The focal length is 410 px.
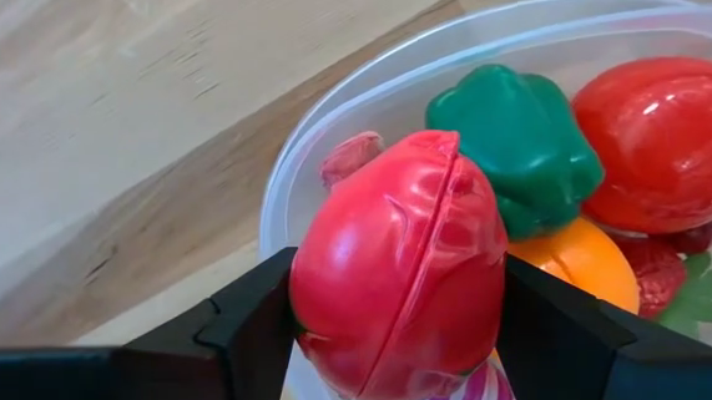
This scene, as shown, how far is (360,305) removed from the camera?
76 mm

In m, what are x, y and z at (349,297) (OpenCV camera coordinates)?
(-0.001, 0.018, 0.077)

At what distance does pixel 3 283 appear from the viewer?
17.7 cm

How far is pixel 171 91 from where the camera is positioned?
154 mm

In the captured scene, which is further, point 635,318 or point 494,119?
point 494,119

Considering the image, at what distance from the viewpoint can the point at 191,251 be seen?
17.1cm

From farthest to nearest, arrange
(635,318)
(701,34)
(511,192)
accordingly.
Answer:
(701,34)
(511,192)
(635,318)

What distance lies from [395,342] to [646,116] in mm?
92

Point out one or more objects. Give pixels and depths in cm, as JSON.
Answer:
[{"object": "red tomato", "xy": [670, 138], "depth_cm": 10.5}, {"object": "red toy fruit", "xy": [403, 269], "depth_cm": 7.4}, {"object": "green pepper", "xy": [521, 145], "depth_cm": 10.4}, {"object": "orange fruit", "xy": [577, 263], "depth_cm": 11.1}]

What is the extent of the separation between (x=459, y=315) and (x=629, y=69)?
9.4 centimetres

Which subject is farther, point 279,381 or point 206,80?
point 206,80

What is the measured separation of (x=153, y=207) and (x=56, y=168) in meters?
0.041

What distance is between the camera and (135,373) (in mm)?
38

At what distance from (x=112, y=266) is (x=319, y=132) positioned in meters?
0.108

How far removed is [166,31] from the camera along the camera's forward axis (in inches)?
5.85

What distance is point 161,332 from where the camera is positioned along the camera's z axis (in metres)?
0.062

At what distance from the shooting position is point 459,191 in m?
0.076

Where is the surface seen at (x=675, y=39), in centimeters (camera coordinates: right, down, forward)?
(11.4, -5.7, 14.1)
